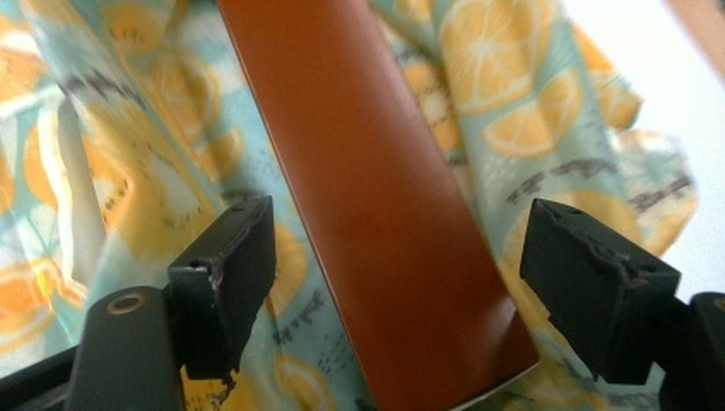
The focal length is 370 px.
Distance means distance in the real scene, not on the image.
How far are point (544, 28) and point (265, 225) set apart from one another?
0.354ft

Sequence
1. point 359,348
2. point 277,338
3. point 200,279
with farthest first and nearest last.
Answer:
1. point 277,338
2. point 359,348
3. point 200,279

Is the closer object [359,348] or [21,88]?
[359,348]

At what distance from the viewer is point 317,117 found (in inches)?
4.05

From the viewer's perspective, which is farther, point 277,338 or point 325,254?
point 277,338

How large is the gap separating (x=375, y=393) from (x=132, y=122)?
9.0cm

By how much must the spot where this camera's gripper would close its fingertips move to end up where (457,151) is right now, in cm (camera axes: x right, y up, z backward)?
(3.6, 3.2, -6.1)

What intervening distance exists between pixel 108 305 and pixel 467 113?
0.122 meters

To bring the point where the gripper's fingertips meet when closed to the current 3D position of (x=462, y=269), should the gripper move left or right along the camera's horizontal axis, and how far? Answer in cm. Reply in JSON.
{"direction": "right", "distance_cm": 1.7}

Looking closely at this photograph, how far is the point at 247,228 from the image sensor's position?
0.270ft

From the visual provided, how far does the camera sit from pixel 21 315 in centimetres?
12.7

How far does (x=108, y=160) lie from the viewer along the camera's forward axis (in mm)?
81

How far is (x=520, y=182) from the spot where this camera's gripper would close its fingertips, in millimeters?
45

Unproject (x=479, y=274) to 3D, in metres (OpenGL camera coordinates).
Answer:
(0.031, -0.018, -0.097)

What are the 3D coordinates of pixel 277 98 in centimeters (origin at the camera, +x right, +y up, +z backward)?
(-2.3, 3.0, -10.3)

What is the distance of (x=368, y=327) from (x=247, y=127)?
0.112 m

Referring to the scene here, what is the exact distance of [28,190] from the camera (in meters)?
0.138

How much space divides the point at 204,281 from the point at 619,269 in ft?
0.235

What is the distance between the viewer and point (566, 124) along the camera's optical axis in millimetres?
113

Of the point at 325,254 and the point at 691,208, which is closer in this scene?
the point at 325,254

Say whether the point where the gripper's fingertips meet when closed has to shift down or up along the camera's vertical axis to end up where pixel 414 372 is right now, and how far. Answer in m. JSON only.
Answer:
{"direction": "down", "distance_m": 0.035}

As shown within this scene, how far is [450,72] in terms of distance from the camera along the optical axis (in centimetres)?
14.7

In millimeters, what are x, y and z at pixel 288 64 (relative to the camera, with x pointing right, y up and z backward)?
(-21, 40, -106)

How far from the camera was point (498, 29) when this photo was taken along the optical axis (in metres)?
0.133

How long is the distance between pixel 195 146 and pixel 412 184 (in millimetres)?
105

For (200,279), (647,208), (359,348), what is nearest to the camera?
(200,279)

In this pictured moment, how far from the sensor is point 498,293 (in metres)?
0.096
